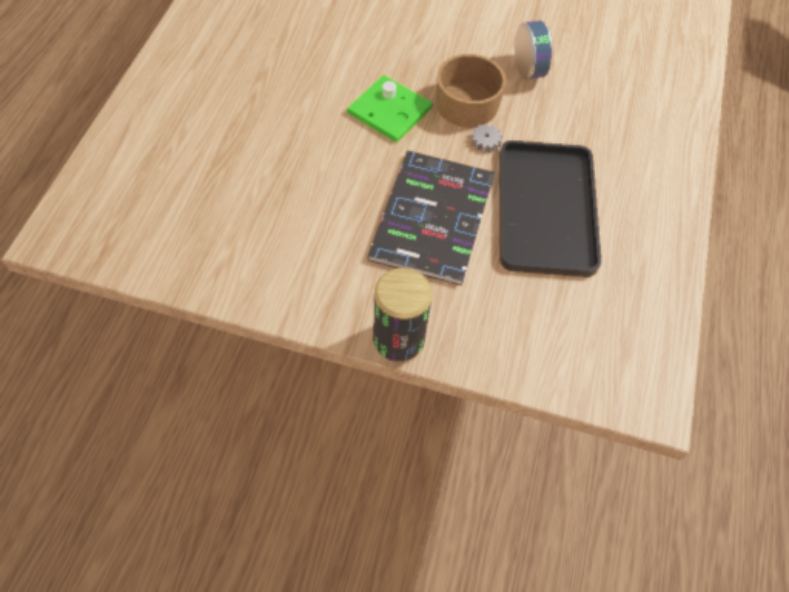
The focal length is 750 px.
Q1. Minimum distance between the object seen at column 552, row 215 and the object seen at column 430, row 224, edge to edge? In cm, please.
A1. 0.8

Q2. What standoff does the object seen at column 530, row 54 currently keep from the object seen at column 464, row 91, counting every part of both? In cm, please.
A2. 4.7

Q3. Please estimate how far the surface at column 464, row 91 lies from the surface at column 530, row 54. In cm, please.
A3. 11.3

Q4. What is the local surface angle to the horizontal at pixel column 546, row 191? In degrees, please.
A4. 0

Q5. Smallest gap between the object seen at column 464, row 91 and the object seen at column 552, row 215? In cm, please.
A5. 5.1

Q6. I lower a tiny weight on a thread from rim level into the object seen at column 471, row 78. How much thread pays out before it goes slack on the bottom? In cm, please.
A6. 5.0

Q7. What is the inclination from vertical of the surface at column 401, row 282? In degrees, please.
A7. 90

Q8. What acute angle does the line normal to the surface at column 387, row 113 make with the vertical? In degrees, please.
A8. 1

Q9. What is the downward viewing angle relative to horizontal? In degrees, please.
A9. 60

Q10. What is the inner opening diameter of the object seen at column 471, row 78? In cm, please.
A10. 9.3

